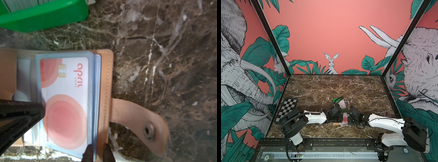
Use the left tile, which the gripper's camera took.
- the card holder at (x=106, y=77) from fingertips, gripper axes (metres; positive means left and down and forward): [-0.008, -0.055, 0.024]
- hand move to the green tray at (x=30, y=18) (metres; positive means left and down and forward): [0.050, -0.097, 0.027]
